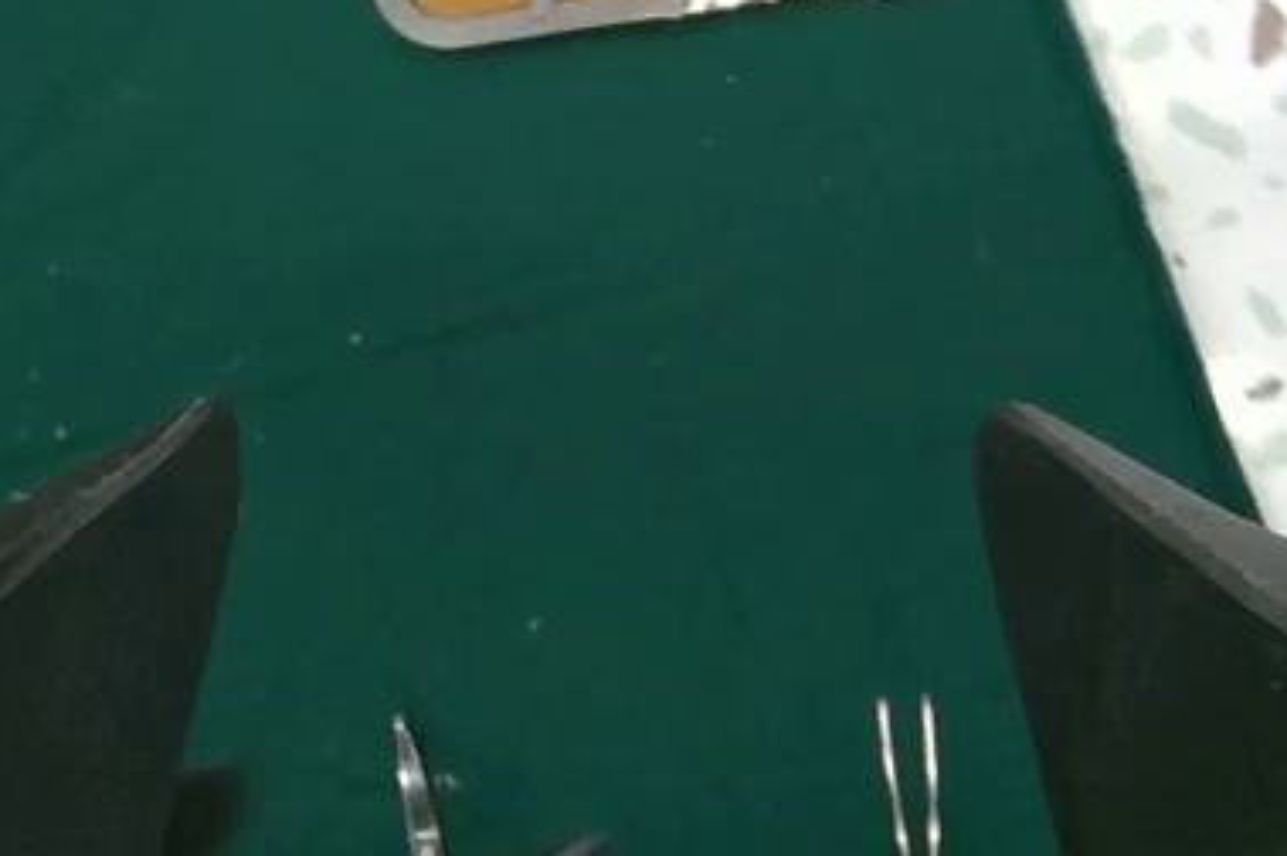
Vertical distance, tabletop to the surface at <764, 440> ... 0.0 centimetres
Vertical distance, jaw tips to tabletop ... 34.5 centimetres
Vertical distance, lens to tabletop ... 49.1 centimetres
